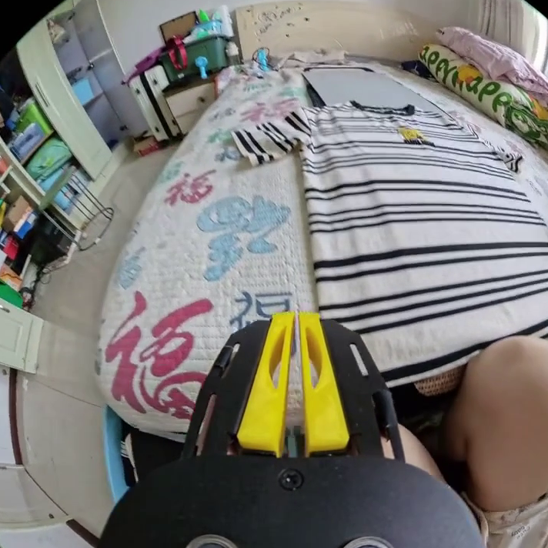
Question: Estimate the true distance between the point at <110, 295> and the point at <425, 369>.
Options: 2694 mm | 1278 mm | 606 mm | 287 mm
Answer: 606 mm

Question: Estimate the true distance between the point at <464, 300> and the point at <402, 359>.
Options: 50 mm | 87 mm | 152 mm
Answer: 152 mm

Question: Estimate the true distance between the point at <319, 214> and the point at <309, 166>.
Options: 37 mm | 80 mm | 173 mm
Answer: 173 mm

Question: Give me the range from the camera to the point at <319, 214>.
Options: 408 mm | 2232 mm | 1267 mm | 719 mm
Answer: 408 mm

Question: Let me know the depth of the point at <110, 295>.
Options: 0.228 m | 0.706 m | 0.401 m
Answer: 0.401 m

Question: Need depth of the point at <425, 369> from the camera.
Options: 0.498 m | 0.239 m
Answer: 0.239 m

